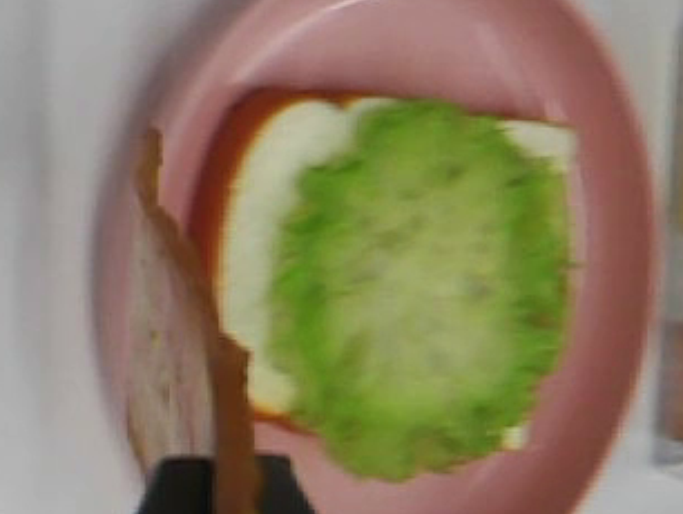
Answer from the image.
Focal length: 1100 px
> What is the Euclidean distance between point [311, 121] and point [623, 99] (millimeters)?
Roughly 121 mm.
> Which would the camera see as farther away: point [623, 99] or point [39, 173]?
Probably point [623, 99].
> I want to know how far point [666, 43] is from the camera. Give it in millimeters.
That's 445 mm.
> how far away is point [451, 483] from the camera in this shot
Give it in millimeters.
Looks like 381 mm.
